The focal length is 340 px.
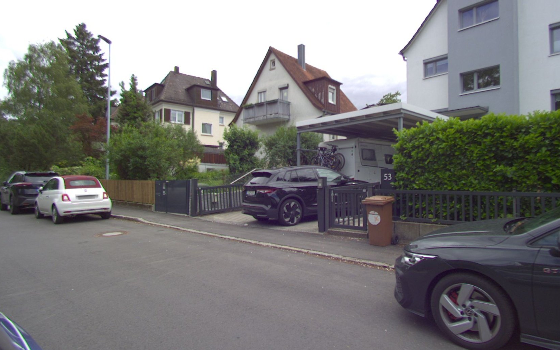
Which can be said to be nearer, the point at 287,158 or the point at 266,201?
the point at 266,201

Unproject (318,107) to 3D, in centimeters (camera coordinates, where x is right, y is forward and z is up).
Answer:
(251, 2151, 420)

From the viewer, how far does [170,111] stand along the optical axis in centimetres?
3366

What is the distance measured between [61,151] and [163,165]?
23.7 m

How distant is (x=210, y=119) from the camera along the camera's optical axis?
35920mm

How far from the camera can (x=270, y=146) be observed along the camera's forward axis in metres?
18.2

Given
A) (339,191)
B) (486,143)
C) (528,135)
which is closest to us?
(528,135)

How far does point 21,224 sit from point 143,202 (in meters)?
3.93

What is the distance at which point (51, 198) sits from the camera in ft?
36.2

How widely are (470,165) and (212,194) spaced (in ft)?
34.3

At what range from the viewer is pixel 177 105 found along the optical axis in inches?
1321

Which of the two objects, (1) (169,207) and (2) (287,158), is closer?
(1) (169,207)

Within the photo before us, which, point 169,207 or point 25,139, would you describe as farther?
point 25,139

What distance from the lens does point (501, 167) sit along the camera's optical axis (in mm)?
5732

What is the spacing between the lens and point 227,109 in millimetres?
38025

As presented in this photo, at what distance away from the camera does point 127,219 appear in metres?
11.2

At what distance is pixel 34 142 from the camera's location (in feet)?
83.5

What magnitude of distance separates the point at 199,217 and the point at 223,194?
3.41 meters

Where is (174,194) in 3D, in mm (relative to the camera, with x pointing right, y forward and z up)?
(-3766, 12270, -694)

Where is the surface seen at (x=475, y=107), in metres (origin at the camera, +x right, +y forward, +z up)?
(8.55, 14.52, 2.86)

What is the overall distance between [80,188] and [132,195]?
130 inches

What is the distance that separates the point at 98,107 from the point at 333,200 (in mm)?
48600

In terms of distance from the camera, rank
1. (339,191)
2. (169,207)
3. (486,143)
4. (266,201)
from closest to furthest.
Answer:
(486,143)
(339,191)
(266,201)
(169,207)
